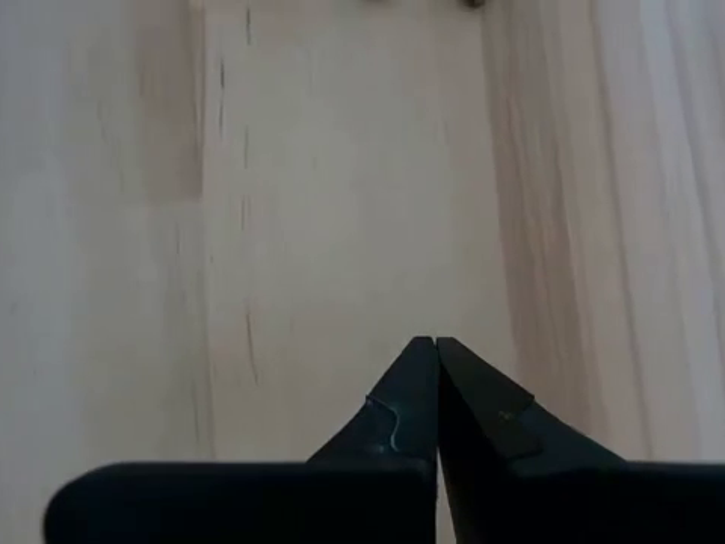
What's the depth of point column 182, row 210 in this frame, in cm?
approx. 17.8 cm
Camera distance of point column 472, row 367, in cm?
approx. 8.8 cm
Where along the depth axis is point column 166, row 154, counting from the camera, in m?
approx. 0.179 m
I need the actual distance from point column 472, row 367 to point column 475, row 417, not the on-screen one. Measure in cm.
approx. 1.9 cm
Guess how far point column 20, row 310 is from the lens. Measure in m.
approx. 0.169 m
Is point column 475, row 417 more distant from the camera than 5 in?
no
